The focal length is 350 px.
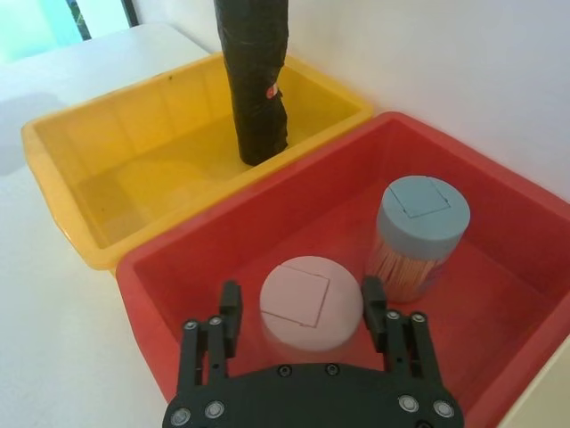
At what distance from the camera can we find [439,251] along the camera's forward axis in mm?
197

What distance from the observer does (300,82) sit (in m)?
0.337

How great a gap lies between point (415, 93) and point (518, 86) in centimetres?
7.7

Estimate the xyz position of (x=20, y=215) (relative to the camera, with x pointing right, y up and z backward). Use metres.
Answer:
(-0.244, -0.002, -0.320)

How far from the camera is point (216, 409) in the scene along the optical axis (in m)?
0.101

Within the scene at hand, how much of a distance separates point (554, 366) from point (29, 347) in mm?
349

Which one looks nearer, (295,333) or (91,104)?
(295,333)

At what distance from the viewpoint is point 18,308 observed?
26.0 cm

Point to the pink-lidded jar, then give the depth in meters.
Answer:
(311, 303), 0.167 meters

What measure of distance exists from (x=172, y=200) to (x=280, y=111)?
0.417ft

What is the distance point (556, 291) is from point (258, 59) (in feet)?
0.883

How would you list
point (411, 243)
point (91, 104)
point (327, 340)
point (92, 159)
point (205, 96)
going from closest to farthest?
point (327, 340), point (411, 243), point (91, 104), point (92, 159), point (205, 96)

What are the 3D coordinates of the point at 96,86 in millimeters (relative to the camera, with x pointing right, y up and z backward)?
(-250, 167, -462)

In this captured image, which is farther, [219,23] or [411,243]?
[219,23]

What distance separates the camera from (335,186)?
28.9 cm

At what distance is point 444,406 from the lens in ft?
0.324

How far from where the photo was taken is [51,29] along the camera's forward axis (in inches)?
55.80

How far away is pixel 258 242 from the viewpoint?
0.267 meters
